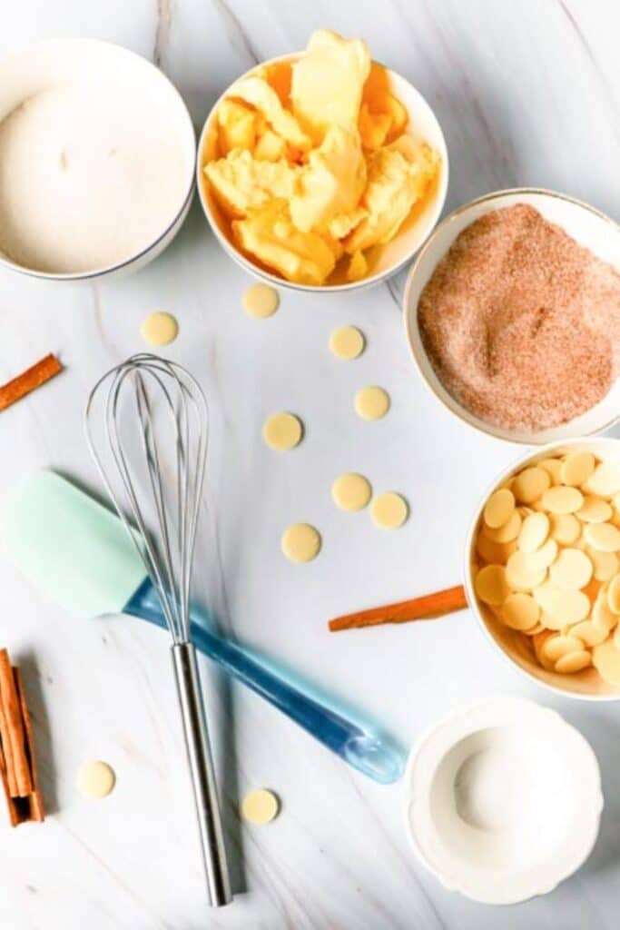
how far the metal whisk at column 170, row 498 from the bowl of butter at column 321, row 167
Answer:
about 0.178 m
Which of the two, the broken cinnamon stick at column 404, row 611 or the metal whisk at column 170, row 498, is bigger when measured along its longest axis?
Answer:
the metal whisk
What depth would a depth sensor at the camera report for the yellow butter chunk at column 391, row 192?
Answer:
about 0.860 m
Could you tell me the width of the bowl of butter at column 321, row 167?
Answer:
about 0.112 m
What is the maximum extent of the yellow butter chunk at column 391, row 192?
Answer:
about 0.056 m
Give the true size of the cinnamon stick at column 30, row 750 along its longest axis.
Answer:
about 0.072 m
